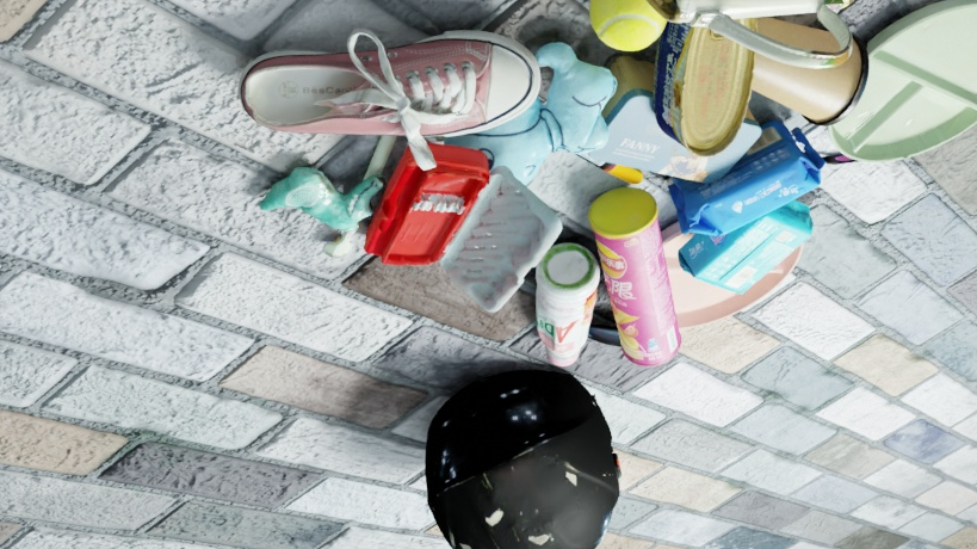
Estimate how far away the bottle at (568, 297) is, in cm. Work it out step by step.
Endpoints: (567, 242), (567, 368)
Physical span ≈ 14.0 cm
Span in the image = 368 − 242 = 126 px
Focal length ≈ 1090 px
Distance from the camera = focal length × physical span ÷ span in the image = 1090 × 14.0 ÷ 126 = 121.1 cm
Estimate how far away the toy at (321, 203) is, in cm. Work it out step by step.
Endpoints: (263, 197), (372, 212)
Physical span ≈ 9.8 cm
Span in the image = √((372 − 263)² + (212 − 197)²) = 110 px
Distance from the camera = focal length × physical span ÷ span in the image = 1090 × 9.8 ÷ 110 = 97.1 cm
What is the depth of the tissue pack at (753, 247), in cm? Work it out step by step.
Endpoints: (682, 268), (812, 223)
Physical span ≈ 15.0 cm
Span in the image = √((812 − 682)² + (268 − 223)²) = 138 px
Distance from the camera = focal length × physical span ÷ span in the image = 1090 × 15.0 ÷ 138 = 118.5 cm
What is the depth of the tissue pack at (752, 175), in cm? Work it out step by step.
Endpoints: (679, 225), (811, 145)
Physical span ≈ 15.6 cm
Span in the image = √((811 − 679)² + (225 − 145)²) = 154 px
Distance from the camera = focal length × physical span ÷ span in the image = 1090 × 15.6 ÷ 154 = 110.4 cm
